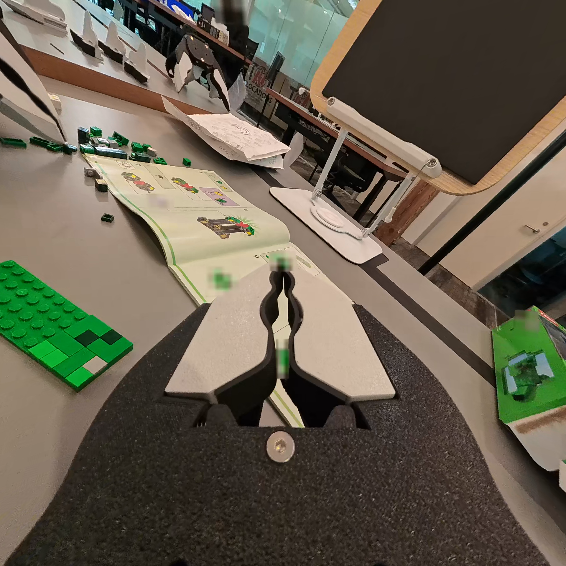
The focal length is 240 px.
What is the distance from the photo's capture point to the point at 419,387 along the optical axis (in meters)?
0.07

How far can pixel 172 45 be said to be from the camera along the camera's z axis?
111.27 inches

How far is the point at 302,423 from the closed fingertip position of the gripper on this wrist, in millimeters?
107

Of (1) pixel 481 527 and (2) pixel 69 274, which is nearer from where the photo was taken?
(1) pixel 481 527

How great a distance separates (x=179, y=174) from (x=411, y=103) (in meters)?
0.35

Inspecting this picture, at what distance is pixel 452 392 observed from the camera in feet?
0.85

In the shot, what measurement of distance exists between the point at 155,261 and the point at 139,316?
2.34 inches

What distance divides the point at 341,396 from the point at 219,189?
36.3cm

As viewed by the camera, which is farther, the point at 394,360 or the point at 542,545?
the point at 542,545

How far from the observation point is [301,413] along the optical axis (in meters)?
0.16

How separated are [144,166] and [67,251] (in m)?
0.19

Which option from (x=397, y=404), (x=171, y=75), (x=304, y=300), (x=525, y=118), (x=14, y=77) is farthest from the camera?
(x=171, y=75)

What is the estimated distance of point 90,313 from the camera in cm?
15.2

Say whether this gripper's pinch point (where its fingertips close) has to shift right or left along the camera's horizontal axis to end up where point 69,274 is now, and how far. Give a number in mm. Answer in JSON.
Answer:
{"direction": "left", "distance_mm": 147}

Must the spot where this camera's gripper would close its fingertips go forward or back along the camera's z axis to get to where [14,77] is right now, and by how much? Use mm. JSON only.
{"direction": "forward", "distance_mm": 70}

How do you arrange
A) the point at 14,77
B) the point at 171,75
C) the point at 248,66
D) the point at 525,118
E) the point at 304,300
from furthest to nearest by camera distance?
the point at 248,66, the point at 171,75, the point at 525,118, the point at 14,77, the point at 304,300

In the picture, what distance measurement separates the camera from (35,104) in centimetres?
22.8

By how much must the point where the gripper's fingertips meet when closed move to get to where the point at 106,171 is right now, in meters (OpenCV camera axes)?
(-0.197, -0.115, 0.122)

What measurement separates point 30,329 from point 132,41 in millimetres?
1159

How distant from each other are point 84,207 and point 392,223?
2512 mm

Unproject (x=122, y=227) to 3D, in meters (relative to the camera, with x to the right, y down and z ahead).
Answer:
(-0.146, -0.051, 0.217)

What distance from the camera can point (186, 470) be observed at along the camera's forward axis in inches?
1.80

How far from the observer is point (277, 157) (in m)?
0.54

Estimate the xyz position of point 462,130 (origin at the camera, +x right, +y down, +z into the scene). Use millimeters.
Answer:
(238, -203, 315)

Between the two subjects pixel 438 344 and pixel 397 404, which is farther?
pixel 438 344

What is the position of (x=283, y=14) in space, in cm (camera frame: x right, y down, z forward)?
(0.7, -449.2, 397.0)

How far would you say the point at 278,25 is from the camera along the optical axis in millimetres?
4069
